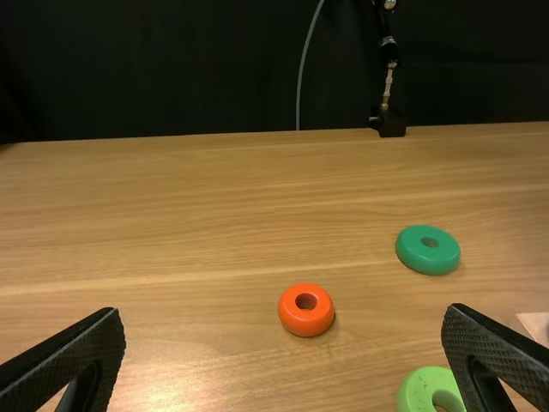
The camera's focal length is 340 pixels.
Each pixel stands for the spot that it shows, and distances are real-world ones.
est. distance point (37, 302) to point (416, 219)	38cm
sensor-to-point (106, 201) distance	41cm
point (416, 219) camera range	38cm
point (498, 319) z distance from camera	27cm
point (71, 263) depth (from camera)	32cm
